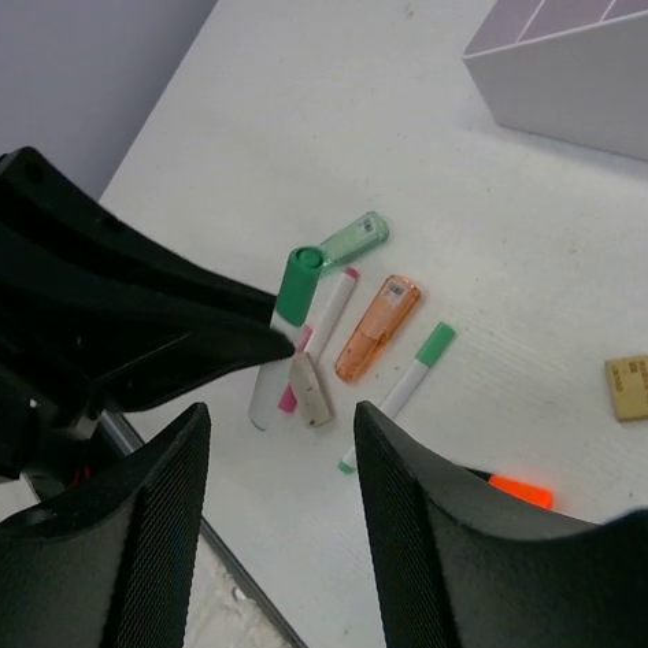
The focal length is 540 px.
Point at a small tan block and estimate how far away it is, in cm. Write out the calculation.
Location: (634, 389)
Edge pixels: (627, 358), (641, 418)
Apparent size = √((641 - 627)² + (418 - 358)²) = 62 px
True size ≈ 3.2 cm
Distance from the camera = focal length · true size / apparent size = 540 · 3.2 / 62 = 27.9 cm
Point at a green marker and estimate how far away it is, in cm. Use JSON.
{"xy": [306, 260], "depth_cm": 18.0}
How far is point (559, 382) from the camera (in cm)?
31.5
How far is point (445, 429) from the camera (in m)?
0.345
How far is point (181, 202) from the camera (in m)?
0.583
